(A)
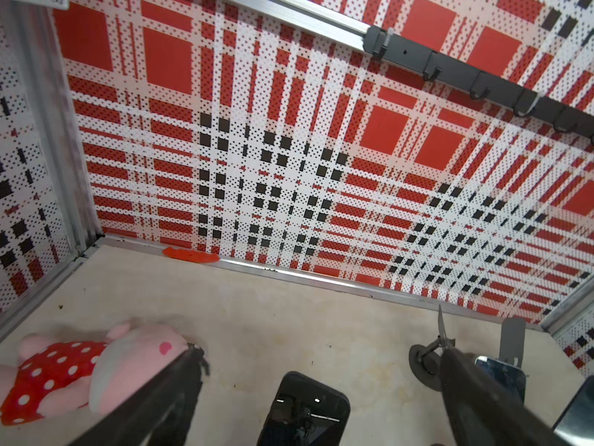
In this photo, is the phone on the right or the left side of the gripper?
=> Right
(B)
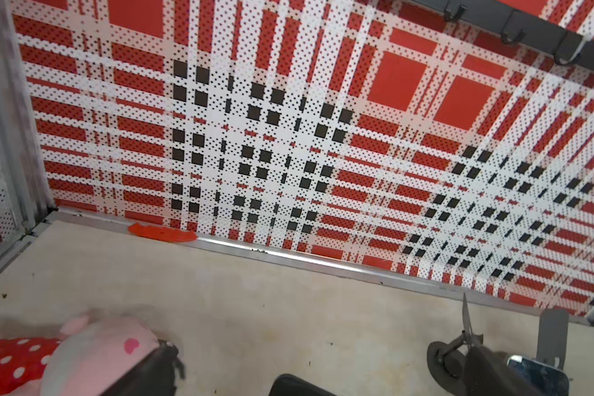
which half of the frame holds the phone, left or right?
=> Right
